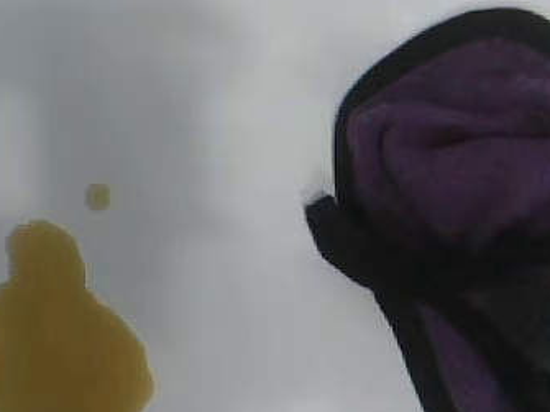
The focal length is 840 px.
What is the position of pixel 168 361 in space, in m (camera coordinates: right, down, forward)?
(-0.033, 0.049, 0.261)

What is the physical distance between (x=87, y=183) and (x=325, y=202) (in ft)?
0.263

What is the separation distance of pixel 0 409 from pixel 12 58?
11.9 centimetres

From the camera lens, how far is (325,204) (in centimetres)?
24.3

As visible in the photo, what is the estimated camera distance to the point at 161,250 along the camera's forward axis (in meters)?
0.262

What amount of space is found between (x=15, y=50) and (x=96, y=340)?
102 millimetres

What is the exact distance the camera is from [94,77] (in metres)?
0.271

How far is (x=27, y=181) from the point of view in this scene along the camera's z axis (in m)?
0.277

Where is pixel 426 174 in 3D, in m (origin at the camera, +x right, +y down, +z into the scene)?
(0.037, -0.008, 0.213)

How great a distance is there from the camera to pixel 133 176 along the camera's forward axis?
0.266m

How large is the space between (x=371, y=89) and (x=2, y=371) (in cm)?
15.2

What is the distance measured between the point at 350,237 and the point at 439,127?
37 millimetres

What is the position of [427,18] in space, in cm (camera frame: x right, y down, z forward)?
(4.1, -5.1, 24.0)

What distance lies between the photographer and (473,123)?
21.9 centimetres

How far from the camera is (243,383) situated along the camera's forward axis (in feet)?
0.832

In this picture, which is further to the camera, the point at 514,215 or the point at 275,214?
the point at 275,214

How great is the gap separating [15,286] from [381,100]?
135mm

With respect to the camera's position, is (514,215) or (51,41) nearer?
(514,215)

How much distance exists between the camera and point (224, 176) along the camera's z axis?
0.257 metres

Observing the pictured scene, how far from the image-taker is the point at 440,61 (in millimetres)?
231
